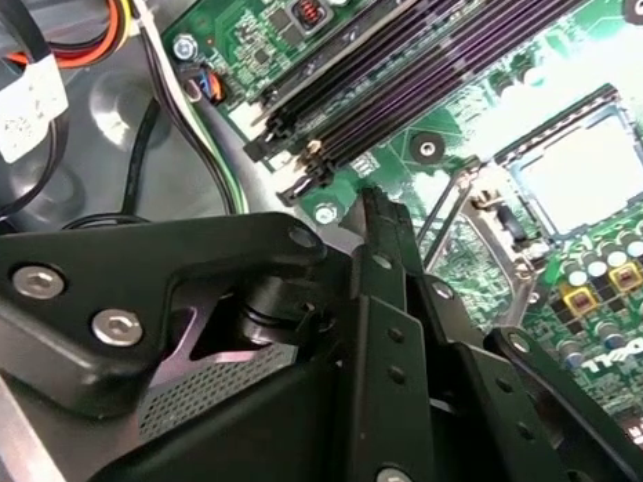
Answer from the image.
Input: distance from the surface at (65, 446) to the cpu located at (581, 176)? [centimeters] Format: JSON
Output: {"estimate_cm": 17.1}
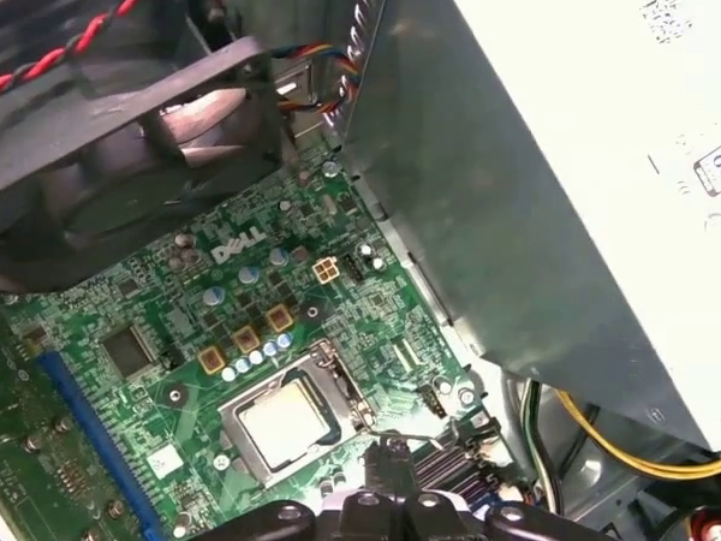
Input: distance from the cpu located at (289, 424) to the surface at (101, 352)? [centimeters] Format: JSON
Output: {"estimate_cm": 9.4}
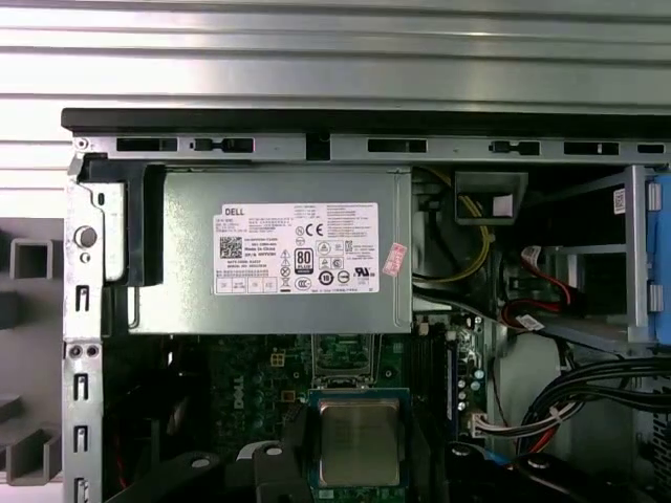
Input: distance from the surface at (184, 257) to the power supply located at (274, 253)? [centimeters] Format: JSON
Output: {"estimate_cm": 4.2}
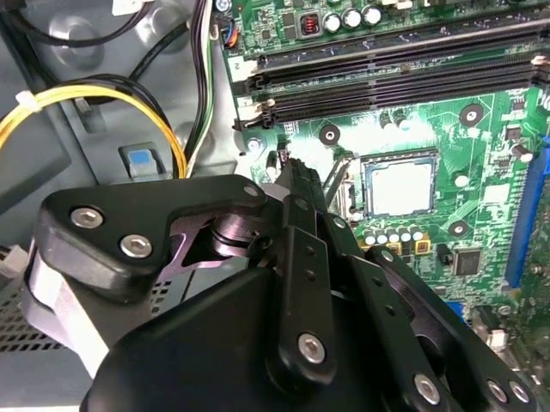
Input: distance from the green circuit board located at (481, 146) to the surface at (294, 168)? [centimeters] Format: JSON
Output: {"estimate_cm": 11.4}
